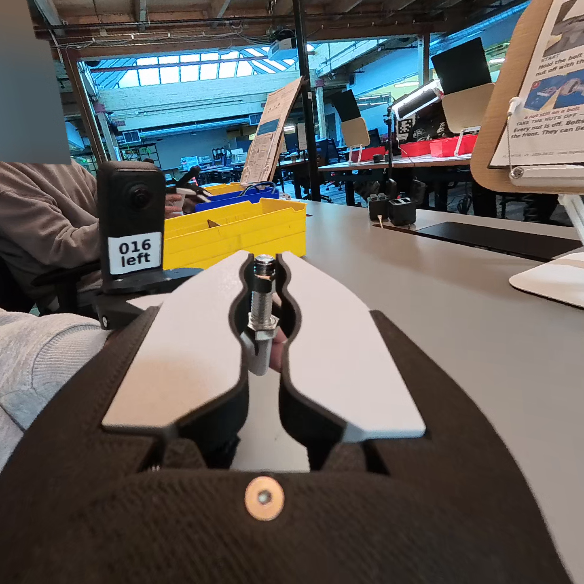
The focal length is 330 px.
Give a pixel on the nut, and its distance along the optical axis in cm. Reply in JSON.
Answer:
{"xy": [263, 327], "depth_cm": 15.0}

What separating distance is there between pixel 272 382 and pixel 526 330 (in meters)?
0.255

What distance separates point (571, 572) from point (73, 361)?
31.7cm

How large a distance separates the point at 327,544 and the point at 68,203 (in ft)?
3.754

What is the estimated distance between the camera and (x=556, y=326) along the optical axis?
13.57 inches

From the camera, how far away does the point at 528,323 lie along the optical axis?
0.354m

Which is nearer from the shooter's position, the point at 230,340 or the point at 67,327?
the point at 230,340

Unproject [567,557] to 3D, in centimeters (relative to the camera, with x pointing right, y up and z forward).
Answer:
(13.0, -12.6, 17.6)

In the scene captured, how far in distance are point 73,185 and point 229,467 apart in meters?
1.103

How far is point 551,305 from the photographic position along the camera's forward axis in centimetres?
38.0

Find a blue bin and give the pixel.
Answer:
(235, 198)

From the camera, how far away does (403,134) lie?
281.3 cm

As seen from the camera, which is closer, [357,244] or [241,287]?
[241,287]

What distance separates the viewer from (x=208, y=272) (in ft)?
0.361

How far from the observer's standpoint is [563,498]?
200 mm

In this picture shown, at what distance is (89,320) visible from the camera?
28.2 centimetres

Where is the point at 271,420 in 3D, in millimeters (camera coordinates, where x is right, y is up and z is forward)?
(-19, -104, 271)

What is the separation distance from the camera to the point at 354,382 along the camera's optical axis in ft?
0.253

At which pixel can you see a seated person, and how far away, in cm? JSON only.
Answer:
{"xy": [33, 212], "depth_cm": 82.4}

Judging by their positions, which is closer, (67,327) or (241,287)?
(241,287)
